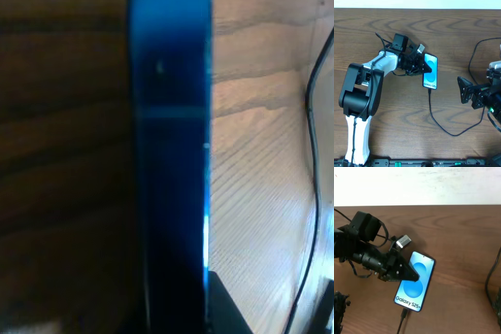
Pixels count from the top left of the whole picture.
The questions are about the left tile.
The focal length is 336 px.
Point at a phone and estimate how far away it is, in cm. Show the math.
Location: (169, 140)
Opposite edges: (138, 171), (209, 171)
Span in the image = 209 - 138 = 71 px
True span ≈ 1.2 cm
Distance = focal length * true span / span in the image = 336 * 1.2 / 71 = 5.7 cm
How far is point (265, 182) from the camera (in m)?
0.207
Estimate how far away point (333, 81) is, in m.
0.293
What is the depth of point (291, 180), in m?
0.250
